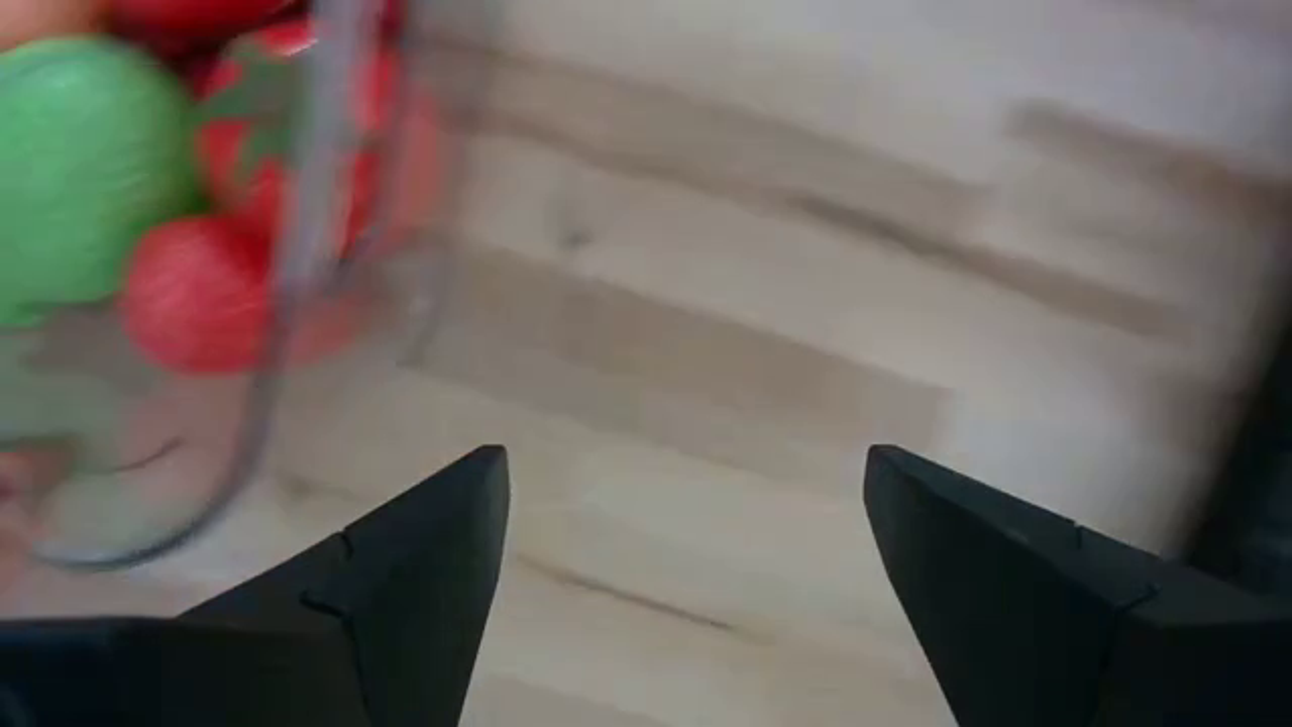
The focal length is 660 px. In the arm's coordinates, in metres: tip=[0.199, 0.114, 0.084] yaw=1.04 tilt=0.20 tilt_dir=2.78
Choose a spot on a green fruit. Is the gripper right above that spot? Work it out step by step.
Green fruit: pixel (95, 110)
Spot straight below the gripper: (688, 371)
Gap right in the picture: about -0.142 m
Gap up in the picture: about 0.070 m
Picture right, in the arm's axes = (cos(yaw), sin(yaw)) = (cos(1.04), sin(1.04)) = (0.506, 0.862)
Picture up, in the arm's axes = (-sin(yaw), cos(yaw)) = (-0.862, 0.506)
Move = gap right * picture right + gap up * picture up = -0.142 * (0.506, 0.862) + 0.070 * (-0.862, 0.506) = (-0.132, -0.087) m
Target = tip + move = (0.199, 0.114) + (-0.132, -0.087) = (0.067, 0.027) m
Length of the move = sqrt((-0.132)^2 + (-0.087)^2) = 0.158 m
Lined up (within 0.02 m)? 0.158 >= 0.02, so no
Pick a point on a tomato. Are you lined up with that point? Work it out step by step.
Tomato: pixel (194, 301)
Spot straight below the gripper: (688, 371)
Gap right in the picture: about -0.120 m
Gap up in the picture: about 0.025 m
Picture right, in the arm's axes = (cos(yaw), sin(yaw)) = (cos(1.04), sin(1.04)) = (0.506, 0.862)
Picture up, in the arm's axes = (-sin(yaw), cos(yaw)) = (-0.862, 0.506)
Move = gap right * picture right + gap up * picture up = -0.120 * (0.506, 0.862) + 0.025 * (-0.862, 0.506) = (-0.082, -0.091) m
Target = tip + move = (0.199, 0.114) + (-0.082, -0.091) = (0.117, 0.023) m
Length of the move = sqrt((-0.082)^2 + (-0.091)^2) = 0.122 m
Lined up (within 0.02 m)? 0.122 >= 0.02, so no
